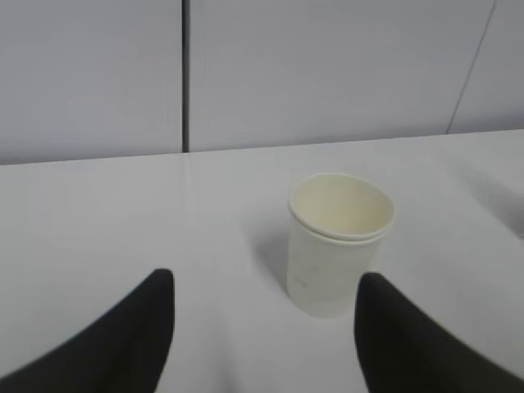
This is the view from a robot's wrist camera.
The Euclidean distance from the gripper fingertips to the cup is 7 in.
